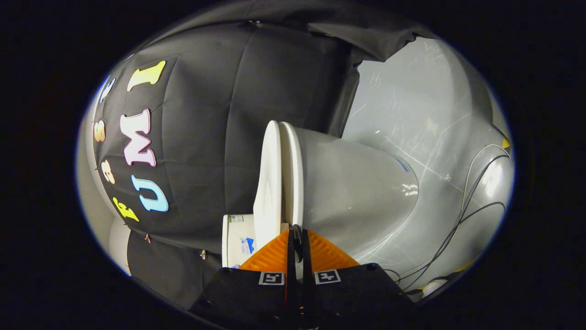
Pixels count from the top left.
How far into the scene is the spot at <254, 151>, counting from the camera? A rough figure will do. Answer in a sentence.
The estimated depth of the spot at <254, 151> from the camera is 706 millimetres.

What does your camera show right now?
I see a toilet-like fixture with a white lid lying next to black fabric decorated with colourful letters, with cables on a grey surface to the right and my orange gripper fingers at the bottom.

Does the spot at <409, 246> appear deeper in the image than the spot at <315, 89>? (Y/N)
N.

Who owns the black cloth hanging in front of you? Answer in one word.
Unknown

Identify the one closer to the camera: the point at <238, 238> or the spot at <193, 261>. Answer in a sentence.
The nearer to the camera, of the point at <238, 238> and the spot at <193, 261>, is the point at <238, 238>.

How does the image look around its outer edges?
The corners and edges are black, leaving a rounded fisheye view in the middle.

